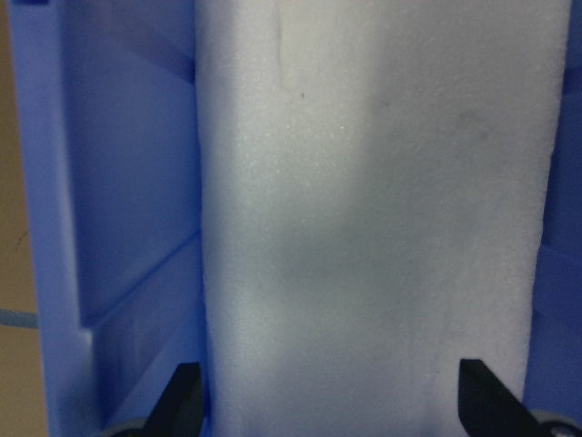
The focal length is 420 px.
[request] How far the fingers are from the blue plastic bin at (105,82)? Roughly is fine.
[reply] approximately 124 mm
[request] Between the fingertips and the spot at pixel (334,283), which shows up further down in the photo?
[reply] the fingertips
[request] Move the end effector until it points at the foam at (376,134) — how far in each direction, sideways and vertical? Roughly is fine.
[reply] 28 mm right, then 94 mm up
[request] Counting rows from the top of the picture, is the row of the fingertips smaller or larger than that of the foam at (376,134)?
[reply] larger
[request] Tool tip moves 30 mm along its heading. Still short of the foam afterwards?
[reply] yes
